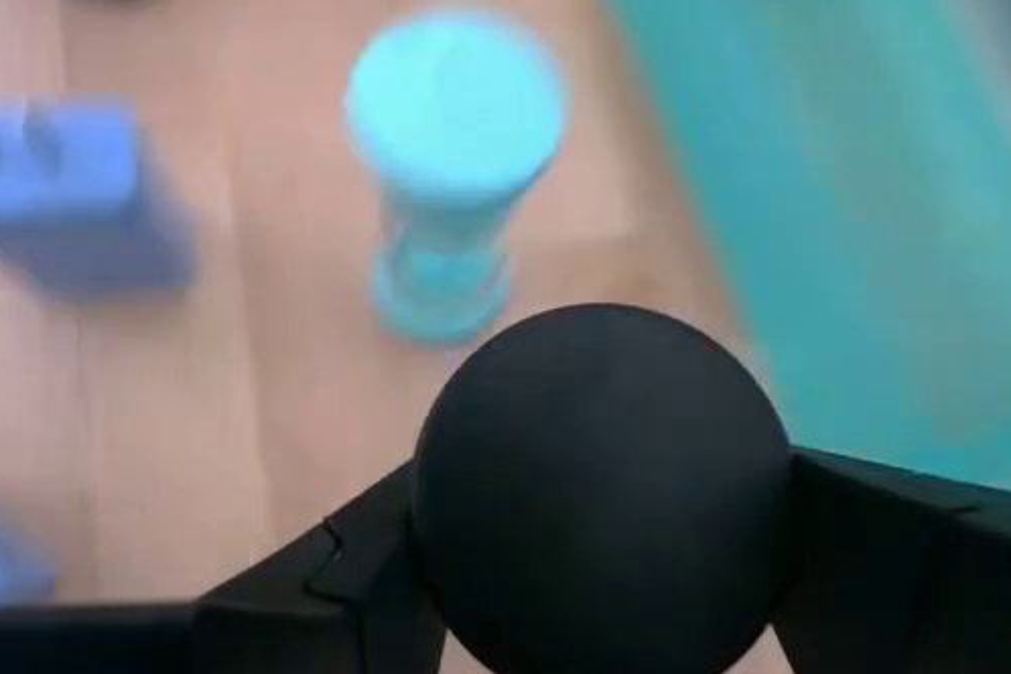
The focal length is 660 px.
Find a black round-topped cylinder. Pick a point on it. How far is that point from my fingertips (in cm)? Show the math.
Where the fingertips would meet: at (603, 468), depth ~ 10.9 cm
Black round-topped cylinder: at (603, 453), depth ~ 7.7 cm
Forward = object depth - fingertip depth = 7.7 - 10.9 = -3.2 cm
Right of the fingertips ~ -0.3 cm
Down from the fingertips ~ -0.7 cm
Distance = sqrt(forward**2 + right**2 + down**2) = sqrt((-3.2)**2 + (-0.3)**2 + (-0.7)**2) = 3.3 cm
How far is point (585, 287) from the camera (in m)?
0.239
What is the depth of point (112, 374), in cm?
19.9
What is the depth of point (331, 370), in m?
0.212
